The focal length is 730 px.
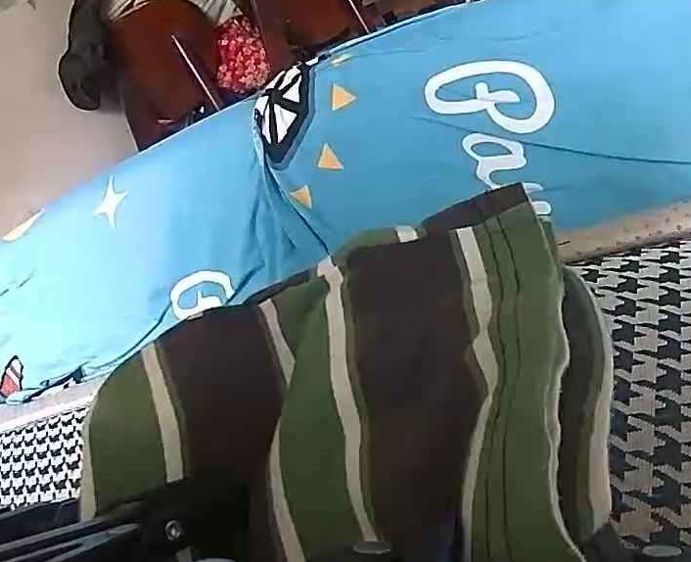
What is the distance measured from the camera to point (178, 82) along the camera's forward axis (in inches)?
74.71

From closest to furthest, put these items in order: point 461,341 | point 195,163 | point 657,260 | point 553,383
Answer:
1. point 553,383
2. point 461,341
3. point 657,260
4. point 195,163

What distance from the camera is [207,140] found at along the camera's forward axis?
0.603 m

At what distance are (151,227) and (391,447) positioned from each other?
1.694ft

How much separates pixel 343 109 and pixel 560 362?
413 millimetres

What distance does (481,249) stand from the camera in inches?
8.38

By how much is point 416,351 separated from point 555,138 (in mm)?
321

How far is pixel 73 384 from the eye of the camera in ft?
2.390

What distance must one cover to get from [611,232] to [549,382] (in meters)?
0.336

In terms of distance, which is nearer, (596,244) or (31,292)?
(596,244)

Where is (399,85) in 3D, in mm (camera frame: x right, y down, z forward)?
(35, -140, 513)

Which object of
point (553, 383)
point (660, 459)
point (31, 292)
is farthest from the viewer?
point (31, 292)

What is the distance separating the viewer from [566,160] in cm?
47.2

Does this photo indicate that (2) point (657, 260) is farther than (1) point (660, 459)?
Yes

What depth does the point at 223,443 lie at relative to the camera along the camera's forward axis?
7.67 inches

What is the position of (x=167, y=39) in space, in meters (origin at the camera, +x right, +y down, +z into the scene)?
(-0.489, -0.632, 1.824)

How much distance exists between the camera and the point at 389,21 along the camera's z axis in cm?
192.7

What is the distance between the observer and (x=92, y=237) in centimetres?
68.7

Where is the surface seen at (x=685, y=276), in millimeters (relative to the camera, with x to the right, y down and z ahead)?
(189, -5, 377)

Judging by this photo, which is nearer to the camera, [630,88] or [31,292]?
[630,88]

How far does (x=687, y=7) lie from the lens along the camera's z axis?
1.349 ft

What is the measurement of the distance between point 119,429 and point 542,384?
0.115 m
